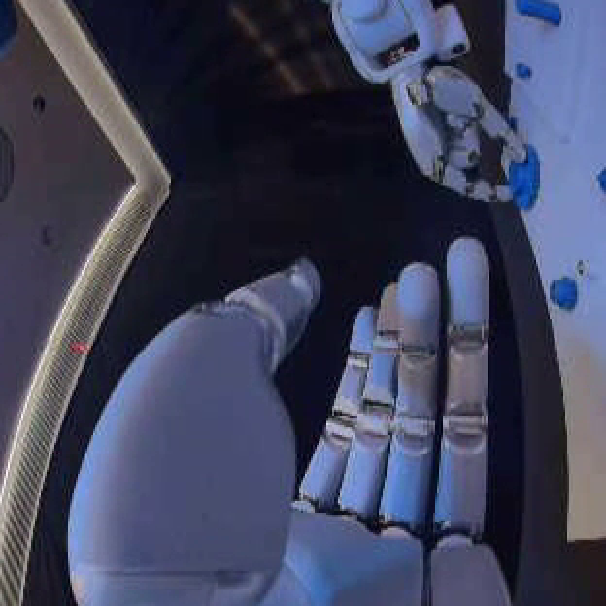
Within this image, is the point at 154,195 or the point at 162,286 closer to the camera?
the point at 162,286

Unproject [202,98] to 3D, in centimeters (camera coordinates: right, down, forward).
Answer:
(-57.6, -101.5, 136.7)

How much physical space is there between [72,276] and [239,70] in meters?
1.291

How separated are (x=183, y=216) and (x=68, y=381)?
3.164 ft

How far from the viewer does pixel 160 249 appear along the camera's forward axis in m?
1.260

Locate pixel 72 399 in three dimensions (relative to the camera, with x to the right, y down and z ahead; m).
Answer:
(-1.247, 0.367, 1.026)

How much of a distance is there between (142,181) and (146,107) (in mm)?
402

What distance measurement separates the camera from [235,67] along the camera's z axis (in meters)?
1.253

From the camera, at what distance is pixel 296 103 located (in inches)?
52.66

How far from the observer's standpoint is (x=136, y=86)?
1.213 meters

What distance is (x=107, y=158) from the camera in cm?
120.2

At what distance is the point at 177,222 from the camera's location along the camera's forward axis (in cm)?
131.4

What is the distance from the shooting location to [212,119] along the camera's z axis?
144.5 cm

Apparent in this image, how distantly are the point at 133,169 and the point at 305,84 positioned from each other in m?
1.066

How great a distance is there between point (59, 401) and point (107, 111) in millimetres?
1323

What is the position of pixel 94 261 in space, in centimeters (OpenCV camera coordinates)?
(-115.3, -23.4, 118.0)

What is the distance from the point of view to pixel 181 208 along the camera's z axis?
136.6 centimetres

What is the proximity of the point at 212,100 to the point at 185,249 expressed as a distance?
31.75 inches

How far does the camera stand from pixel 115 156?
1.239 metres
